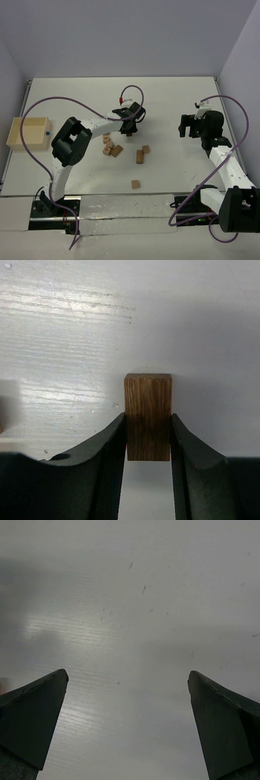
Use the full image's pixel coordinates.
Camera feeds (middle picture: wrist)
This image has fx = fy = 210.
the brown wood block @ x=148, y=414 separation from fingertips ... 0.014 m.
